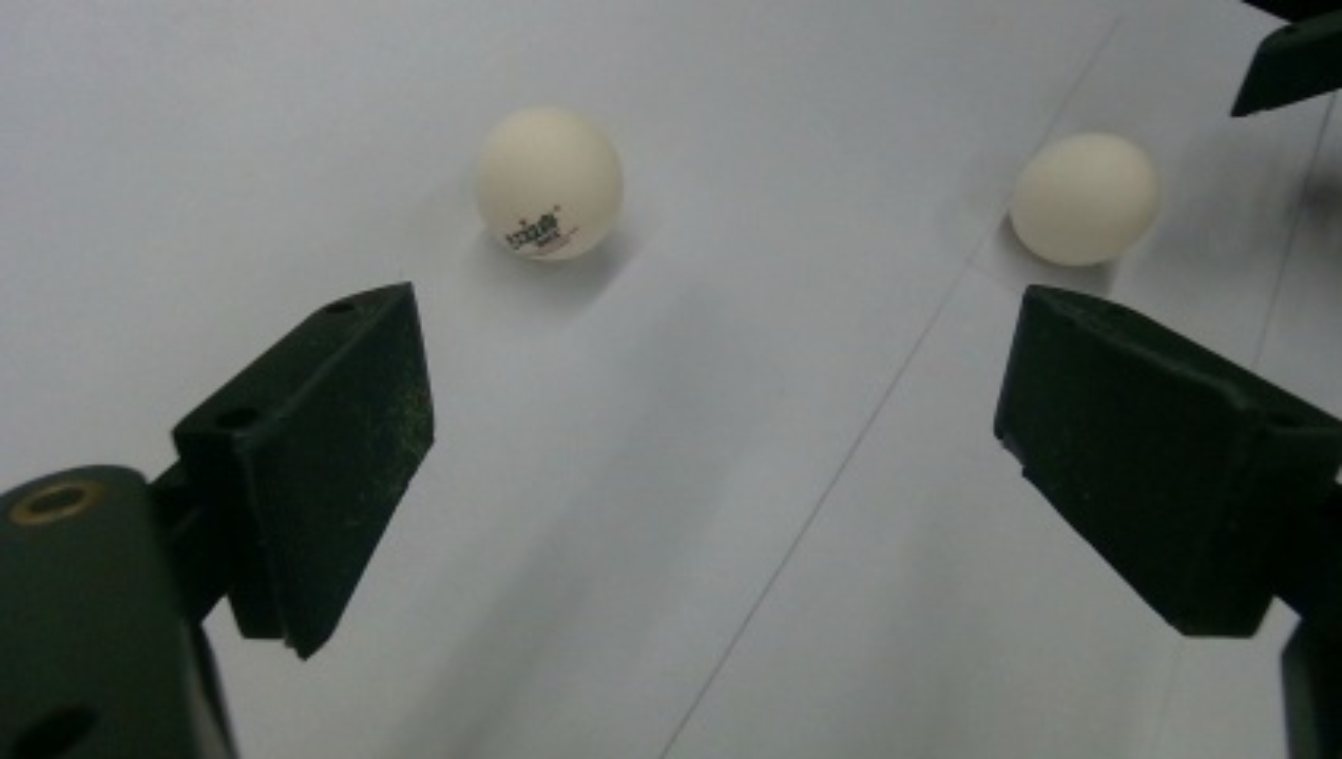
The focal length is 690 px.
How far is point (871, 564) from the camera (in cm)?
16.7
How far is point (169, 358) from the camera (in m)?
0.165
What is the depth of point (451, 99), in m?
0.221
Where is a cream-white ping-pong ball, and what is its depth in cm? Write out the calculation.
Location: (1087, 185)
Endpoints: (1084, 134), (1084, 264)
Span in pixels = 264 − 134 = 130 px
Actual span ≈ 3.8 cm
Depth = focal length × actual span / span in pixels = 690 × 3.8 / 130 = 20.2 cm
